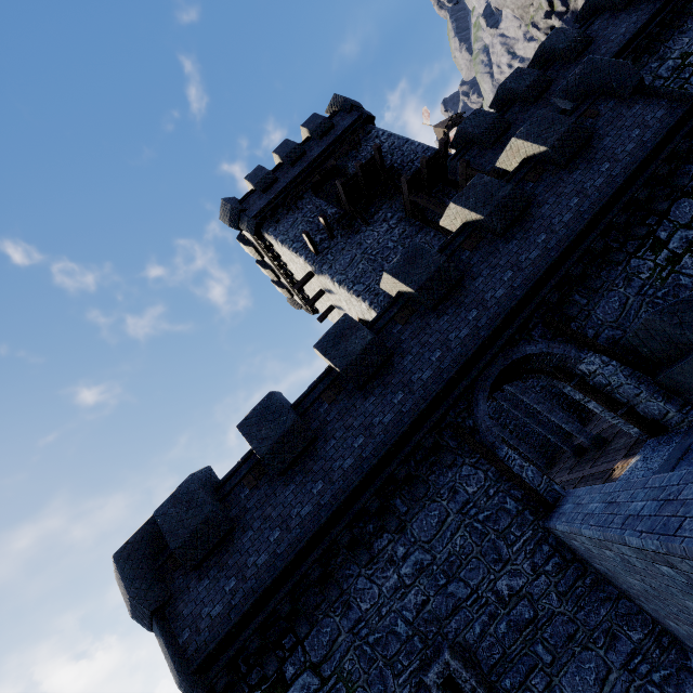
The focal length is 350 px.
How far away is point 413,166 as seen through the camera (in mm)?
19297

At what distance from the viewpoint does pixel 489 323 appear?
9.06m

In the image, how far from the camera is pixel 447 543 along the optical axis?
7.76m

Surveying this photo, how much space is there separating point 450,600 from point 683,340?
6.95 metres

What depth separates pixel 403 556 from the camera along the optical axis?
7.90m

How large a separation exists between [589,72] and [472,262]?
25.6 ft

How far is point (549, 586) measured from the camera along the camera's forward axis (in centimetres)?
697

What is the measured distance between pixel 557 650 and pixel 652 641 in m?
1.63

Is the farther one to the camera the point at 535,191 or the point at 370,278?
the point at 370,278

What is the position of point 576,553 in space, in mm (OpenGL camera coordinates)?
(4617, -4161, -6953)

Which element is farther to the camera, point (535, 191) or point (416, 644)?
point (535, 191)

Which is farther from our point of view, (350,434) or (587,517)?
(350,434)

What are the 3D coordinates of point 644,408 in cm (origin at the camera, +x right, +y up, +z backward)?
(695, -145, -807)

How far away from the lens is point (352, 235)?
18469 mm

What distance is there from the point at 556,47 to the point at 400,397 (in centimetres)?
1858

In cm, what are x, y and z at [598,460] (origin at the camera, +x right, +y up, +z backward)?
(895, -406, -1232)

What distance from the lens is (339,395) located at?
30.9ft

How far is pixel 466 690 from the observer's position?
6.53 meters

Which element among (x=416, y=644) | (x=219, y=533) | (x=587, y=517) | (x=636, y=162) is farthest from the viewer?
(x=636, y=162)

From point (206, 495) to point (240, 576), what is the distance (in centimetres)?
208

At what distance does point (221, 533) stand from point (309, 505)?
226cm

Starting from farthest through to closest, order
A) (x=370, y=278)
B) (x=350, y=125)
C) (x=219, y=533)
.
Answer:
1. (x=350, y=125)
2. (x=370, y=278)
3. (x=219, y=533)

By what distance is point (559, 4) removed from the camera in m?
73.4
